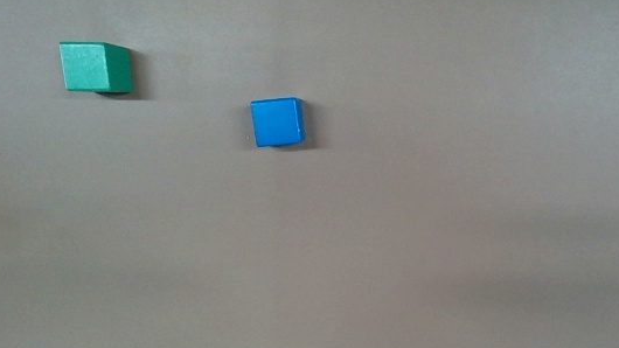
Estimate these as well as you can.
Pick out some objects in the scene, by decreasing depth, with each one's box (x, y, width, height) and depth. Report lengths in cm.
blue cube: [250, 97, 55, 50]; 49.3 cm
green cube: [60, 42, 73, 51]; 47.7 cm

